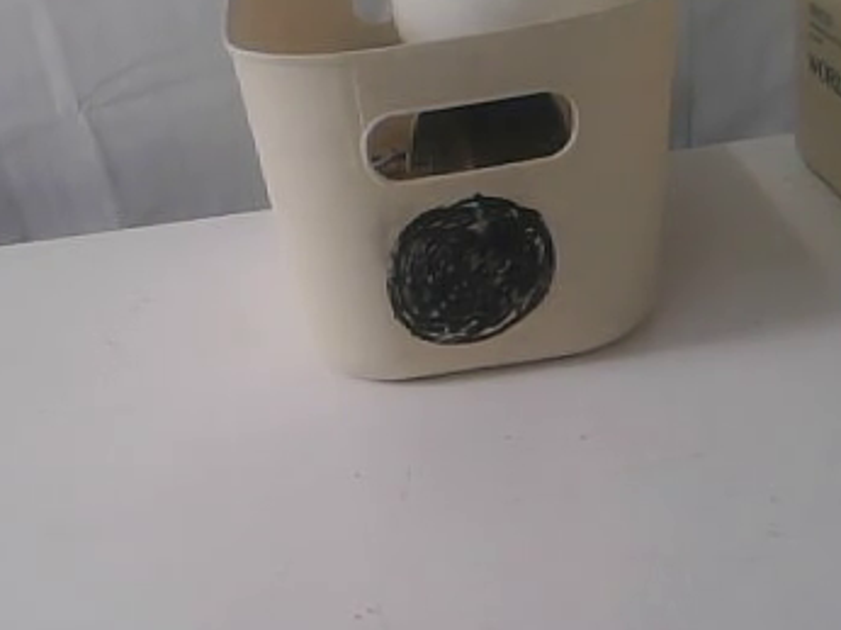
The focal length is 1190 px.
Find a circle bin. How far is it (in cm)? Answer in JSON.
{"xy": [470, 188], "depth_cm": 45.1}
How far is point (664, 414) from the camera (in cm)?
46.6
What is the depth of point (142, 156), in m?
0.759
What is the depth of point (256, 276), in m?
0.637
